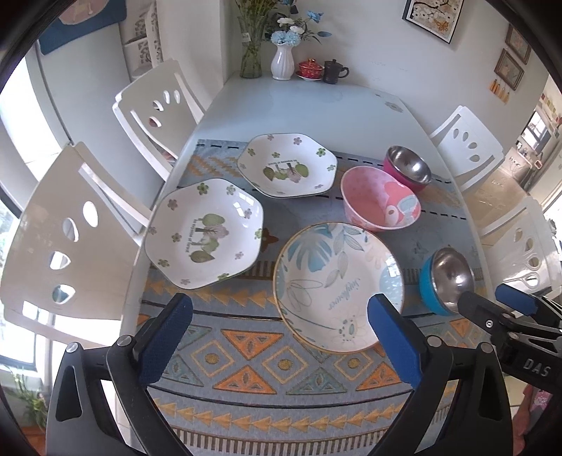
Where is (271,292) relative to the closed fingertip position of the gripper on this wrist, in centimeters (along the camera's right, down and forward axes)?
(-1.1, 4.8, 17.0)

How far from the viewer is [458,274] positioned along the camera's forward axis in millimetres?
264

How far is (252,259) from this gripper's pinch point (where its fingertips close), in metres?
0.161

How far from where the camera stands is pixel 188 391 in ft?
0.713

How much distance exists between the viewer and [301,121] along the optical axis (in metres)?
0.520

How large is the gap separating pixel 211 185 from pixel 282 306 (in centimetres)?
23.1

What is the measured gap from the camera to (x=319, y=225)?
1.049 ft

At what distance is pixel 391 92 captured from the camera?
742 mm

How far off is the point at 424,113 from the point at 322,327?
112.6 centimetres

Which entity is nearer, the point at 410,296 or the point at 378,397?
the point at 378,397

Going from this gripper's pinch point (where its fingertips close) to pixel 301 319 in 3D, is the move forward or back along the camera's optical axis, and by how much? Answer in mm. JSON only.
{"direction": "forward", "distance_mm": 140}

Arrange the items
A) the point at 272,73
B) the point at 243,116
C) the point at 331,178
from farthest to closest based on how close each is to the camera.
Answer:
1. the point at 272,73
2. the point at 243,116
3. the point at 331,178

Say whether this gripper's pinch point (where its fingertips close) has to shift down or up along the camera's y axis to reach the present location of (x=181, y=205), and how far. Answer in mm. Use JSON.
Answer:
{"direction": "up", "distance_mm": 85}

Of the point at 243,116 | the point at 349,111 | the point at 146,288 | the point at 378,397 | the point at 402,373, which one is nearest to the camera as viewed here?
the point at 402,373

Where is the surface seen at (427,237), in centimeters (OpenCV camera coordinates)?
(30.5, 0.5, 36.6)

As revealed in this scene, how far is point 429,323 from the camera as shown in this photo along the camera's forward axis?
11.04 inches

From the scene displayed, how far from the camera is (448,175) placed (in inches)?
18.95

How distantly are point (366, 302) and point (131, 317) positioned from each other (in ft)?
1.170

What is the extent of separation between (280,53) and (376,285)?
2.695ft

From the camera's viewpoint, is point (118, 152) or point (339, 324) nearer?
point (339, 324)

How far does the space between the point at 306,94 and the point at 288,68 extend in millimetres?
167

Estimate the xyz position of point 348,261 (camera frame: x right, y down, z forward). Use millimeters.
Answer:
(109, 42, 323)

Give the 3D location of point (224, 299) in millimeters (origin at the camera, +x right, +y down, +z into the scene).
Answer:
(-76, 91, 289)

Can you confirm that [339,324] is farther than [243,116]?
No

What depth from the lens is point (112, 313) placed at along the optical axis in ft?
1.100

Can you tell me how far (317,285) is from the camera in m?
0.304

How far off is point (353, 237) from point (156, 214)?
325mm
